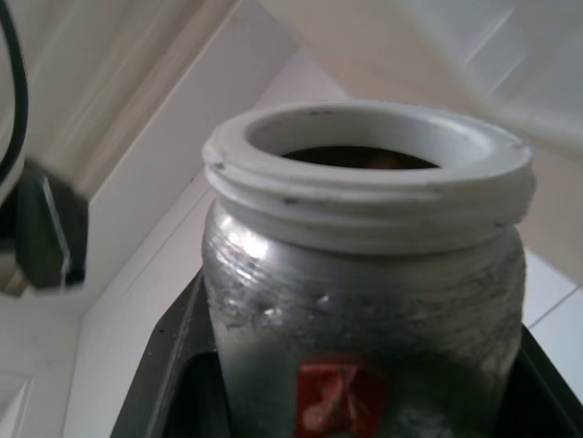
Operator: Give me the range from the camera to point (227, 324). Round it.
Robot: Depth: 0.06 m.
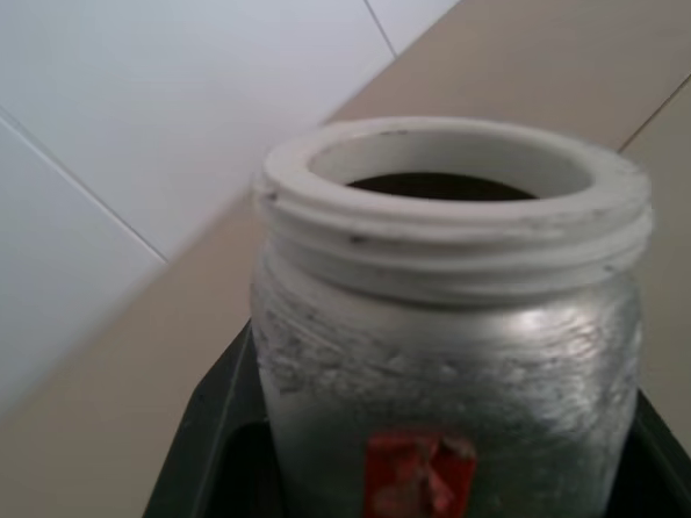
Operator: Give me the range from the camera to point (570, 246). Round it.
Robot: Depth: 0.06 m.
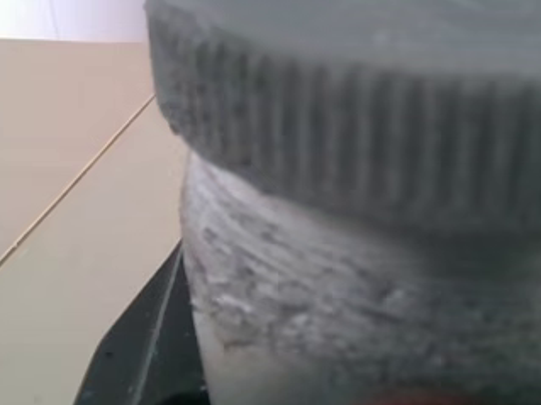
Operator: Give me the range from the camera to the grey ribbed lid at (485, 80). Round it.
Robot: Depth: 0.05 m.
